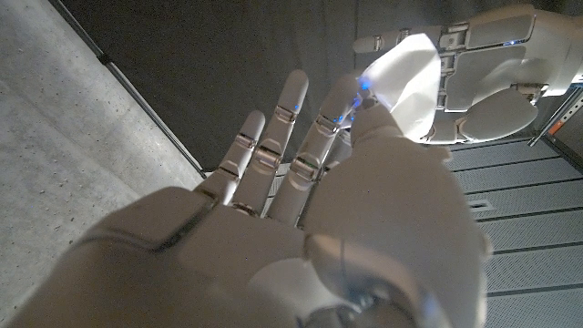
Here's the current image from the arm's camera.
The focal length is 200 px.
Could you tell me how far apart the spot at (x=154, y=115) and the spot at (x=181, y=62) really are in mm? roughly 265 mm
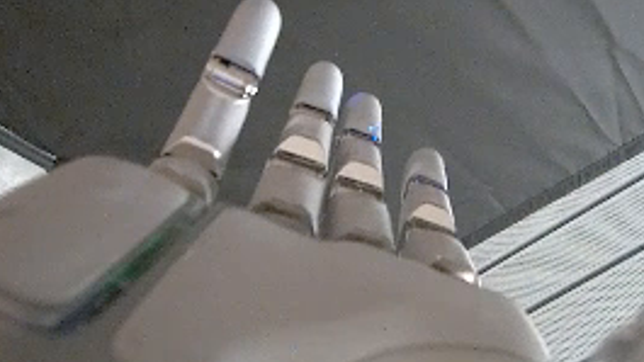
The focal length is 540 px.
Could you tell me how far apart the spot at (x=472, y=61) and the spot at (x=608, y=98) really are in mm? roughly 213 mm
